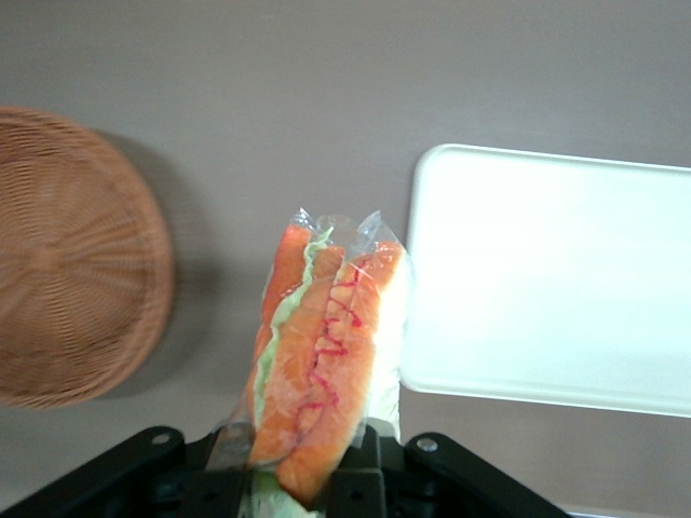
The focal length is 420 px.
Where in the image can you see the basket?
[65, 259]

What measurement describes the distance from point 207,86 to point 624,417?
22.80 inches

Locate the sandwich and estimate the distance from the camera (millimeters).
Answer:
(324,356), 122 millimeters

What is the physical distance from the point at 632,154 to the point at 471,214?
176 millimetres

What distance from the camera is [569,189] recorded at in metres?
0.43

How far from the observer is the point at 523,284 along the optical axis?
17.64 inches

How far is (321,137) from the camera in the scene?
17.12 inches

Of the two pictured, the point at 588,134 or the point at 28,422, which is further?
the point at 28,422

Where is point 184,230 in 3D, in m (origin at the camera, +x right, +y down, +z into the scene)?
(-0.176, -0.037, 0.449)

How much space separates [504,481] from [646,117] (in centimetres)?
47.1

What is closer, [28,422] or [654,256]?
[654,256]

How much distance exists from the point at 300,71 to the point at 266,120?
0.06 m

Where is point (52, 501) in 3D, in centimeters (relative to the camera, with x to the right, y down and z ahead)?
(-6.3, 5.1, 9.0)

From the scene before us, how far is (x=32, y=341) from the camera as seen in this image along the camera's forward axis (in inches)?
17.83

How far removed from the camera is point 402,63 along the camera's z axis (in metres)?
0.42

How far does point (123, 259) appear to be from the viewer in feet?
1.43

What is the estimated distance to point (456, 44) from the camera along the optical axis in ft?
1.38

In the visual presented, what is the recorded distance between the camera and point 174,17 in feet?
1.38

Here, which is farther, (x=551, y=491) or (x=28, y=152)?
(x=551, y=491)
